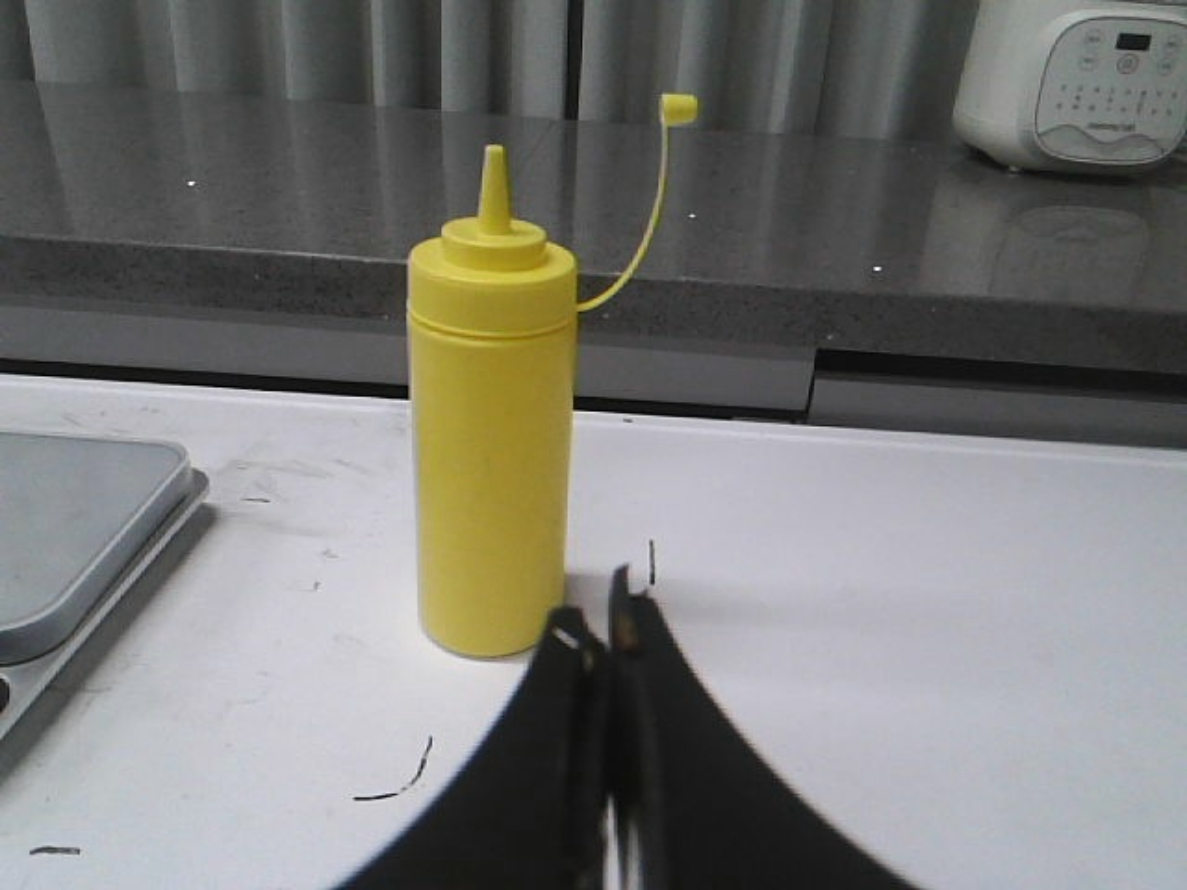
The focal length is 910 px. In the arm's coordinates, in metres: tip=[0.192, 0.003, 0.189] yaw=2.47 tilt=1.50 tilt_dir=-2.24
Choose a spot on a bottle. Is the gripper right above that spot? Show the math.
Bottle: at (486, 436)
Going straight down, the gripper lands: below the image
Gap right in the image ≈ -0.041 m
Gap up in the image ≈ 0.204 m
Image right, in the arm's axes = (cos(yaw), sin(yaw)) = (cos(2.47), sin(2.47)) = (-0.783, 0.622)
Image up, in the arm's axes = (-sin(yaw), cos(yaw)) = (-0.622, -0.783)
Move = gap right × image right + gap up × image up = -0.041 × (-0.783, 0.622) + 0.204 × (-0.622, -0.783) = (-0.095, -0.185) m
New position = tip + move = (0.192, 0.003) + (-0.095, -0.185) = (0.097, -0.182) m
Length of the move = √((-0.095)² + (-0.185)²) = 0.208 m
Lined up (within 0.02 m)? 0.208 ≥ 0.02, so no
